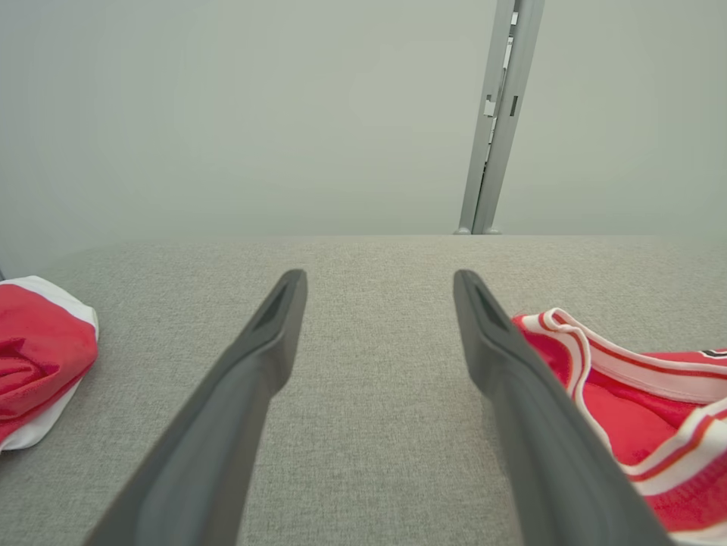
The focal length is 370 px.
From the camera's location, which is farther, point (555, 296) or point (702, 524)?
point (555, 296)

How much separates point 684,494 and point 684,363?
0.09 meters

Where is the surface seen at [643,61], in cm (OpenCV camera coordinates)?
(49.3, -37.2, 62.0)

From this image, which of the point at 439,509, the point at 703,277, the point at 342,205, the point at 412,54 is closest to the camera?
the point at 439,509

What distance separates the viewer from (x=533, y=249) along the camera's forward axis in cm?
42.6

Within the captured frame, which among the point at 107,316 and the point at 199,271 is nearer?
the point at 107,316

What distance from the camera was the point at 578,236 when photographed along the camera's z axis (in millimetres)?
470

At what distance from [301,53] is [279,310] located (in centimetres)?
62.0

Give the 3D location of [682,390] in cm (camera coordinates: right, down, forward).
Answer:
(18.2, 6.7, 20.7)

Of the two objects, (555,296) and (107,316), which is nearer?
(107,316)

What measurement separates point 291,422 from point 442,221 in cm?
61.3

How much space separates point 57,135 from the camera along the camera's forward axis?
0.61m

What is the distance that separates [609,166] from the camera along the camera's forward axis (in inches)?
28.40

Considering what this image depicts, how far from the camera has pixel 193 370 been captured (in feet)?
0.84

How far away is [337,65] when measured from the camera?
1.958 feet

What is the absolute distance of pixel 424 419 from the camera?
8.91 inches

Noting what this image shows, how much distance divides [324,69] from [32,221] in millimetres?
630

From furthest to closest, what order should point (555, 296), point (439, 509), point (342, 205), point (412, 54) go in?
point (342, 205)
point (412, 54)
point (555, 296)
point (439, 509)

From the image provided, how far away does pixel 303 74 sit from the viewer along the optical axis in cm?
60.0

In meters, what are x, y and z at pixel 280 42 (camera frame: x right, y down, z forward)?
(-0.133, -0.370, 0.573)

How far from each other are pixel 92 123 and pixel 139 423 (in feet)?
2.02

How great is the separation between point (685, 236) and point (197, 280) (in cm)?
62.4

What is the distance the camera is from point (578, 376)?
19.2 centimetres
